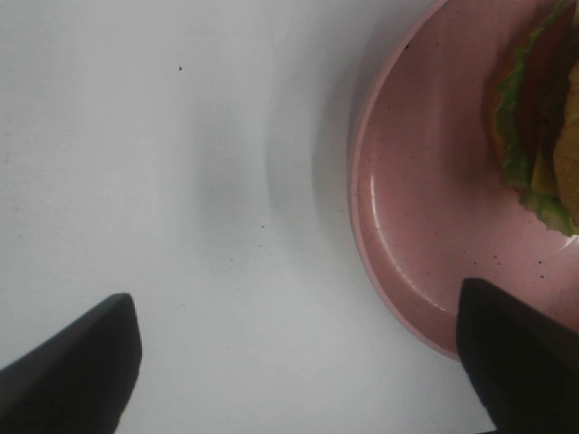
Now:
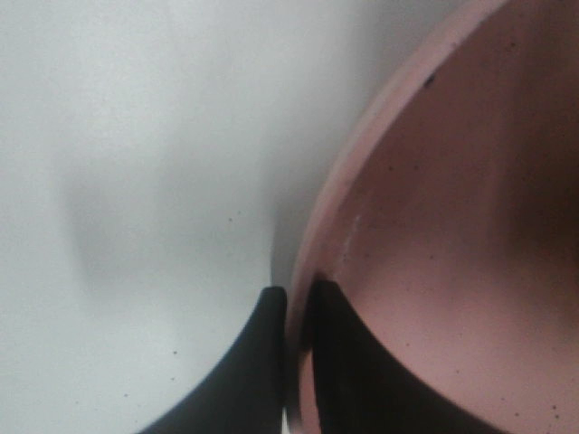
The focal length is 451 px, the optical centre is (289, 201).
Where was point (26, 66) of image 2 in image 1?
[210, 61]
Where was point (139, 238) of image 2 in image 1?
[254, 152]
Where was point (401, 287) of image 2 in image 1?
[389, 179]
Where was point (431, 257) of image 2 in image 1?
[402, 161]
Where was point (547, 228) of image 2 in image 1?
[457, 144]
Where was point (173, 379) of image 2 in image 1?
[266, 246]
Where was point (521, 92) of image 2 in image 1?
[433, 73]
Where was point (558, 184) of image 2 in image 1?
[458, 120]
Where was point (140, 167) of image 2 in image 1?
[258, 112]
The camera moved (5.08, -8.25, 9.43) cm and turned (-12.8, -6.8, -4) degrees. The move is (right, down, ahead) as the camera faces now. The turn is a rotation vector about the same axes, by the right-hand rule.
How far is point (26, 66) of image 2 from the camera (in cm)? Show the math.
Same point in image 1: (210, 61)
Lens distortion: small
With the camera's turn undone = (210, 61) rotated by (12.8, 6.8, 4) degrees = (274, -61)
Parallax in x = 274 − 26 = 248 px
Pixels from centre = 274 − 289 = -15 px
Depth = (focal length × move right − pixels from centre × move ahead) ÷ parallax = (451 × 5.08 − (-15) × 9.43) ÷ 248 = (2291.08 − (-141.45)) ÷ 248 = 2432.53 ÷ 248 = 9.8 cm
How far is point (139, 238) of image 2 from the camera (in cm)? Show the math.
Same point in image 1: (254, 152)
Lens distortion: small
With the camera's turn undone = (254, 152) rotated by (12.8, 6.8, 4) degrees = (315, 45)
Parallax in y = 45 − 238 = -193 px
Pixels from centre = 45 − 201 = -156 px
Depth = (focal length × move down − pixels from centre × move ahead) ÷ parallax = (451 × (-8.25) − (-156) × 9.43) ÷ (-193) = (-3720.75 − (-1471.08)) ÷ (-193) = -2249.67 ÷ (-193) = 11.7 cm
